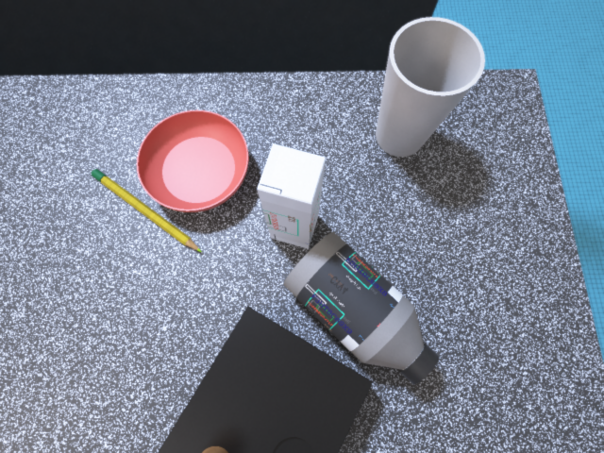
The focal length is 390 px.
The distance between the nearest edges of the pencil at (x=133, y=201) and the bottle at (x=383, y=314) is 8.6 centimeters.
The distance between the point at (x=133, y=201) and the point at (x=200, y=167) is 7.0 centimeters.
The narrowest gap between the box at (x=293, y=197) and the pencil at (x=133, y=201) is 6.4 centimeters.
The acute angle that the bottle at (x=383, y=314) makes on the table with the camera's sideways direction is 44°.
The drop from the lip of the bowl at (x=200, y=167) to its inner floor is 2.2 centimeters.
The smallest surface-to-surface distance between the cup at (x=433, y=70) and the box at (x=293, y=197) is 8.5 centimeters.
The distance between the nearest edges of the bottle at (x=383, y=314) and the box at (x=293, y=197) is 1.1 centimeters.
